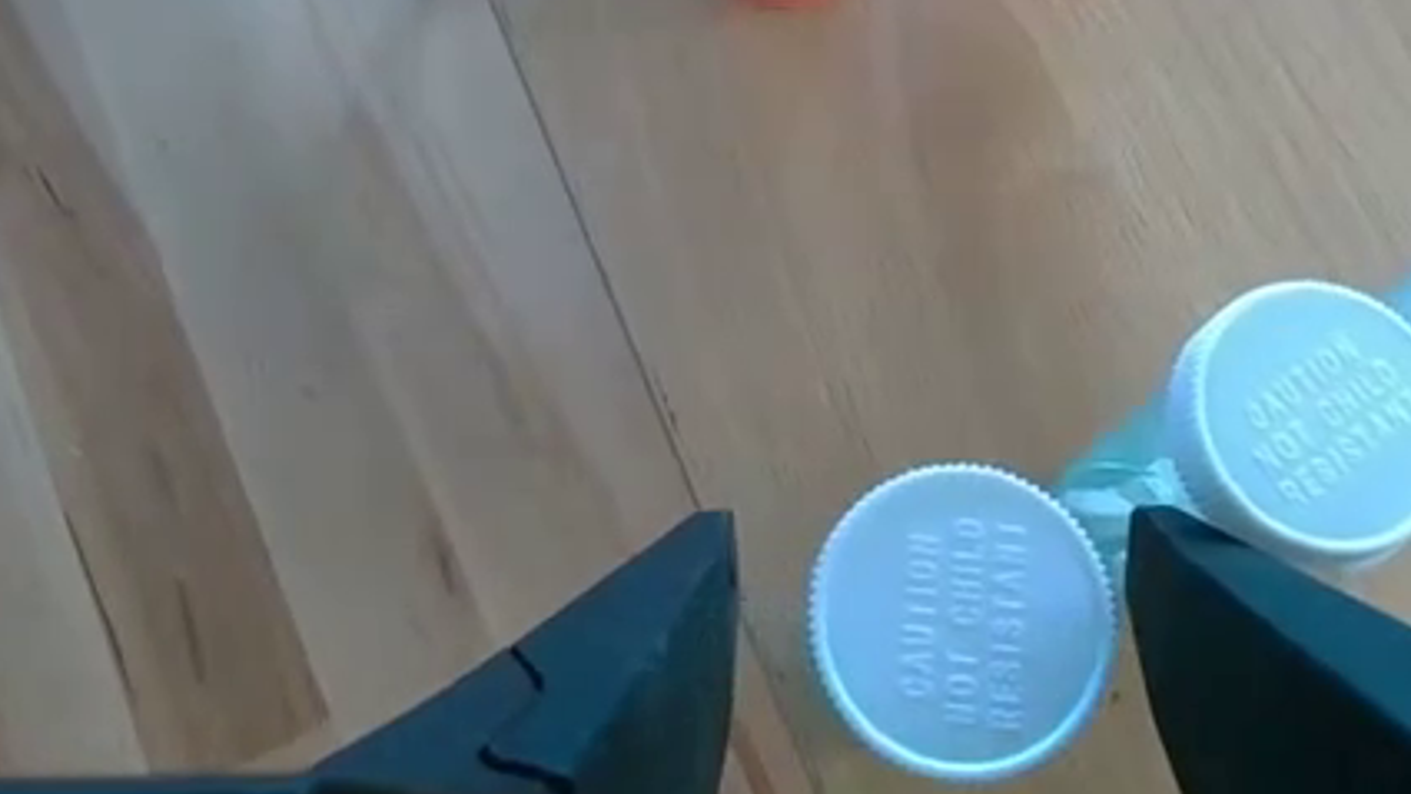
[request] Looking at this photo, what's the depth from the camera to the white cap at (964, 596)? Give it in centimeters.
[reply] 9.3 centimeters
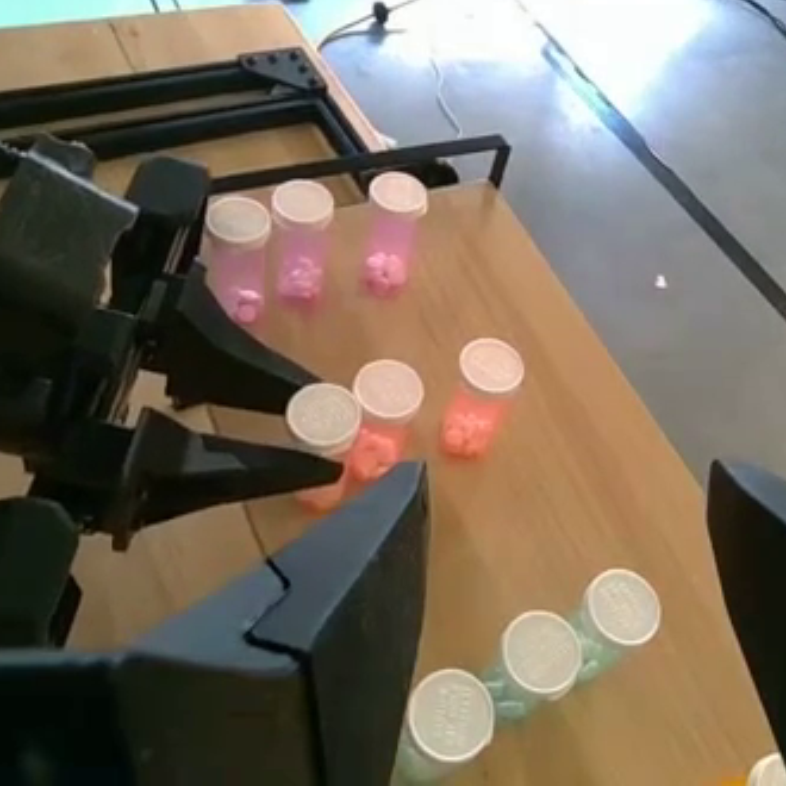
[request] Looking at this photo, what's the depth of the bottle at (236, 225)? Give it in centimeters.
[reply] 31.9 centimeters
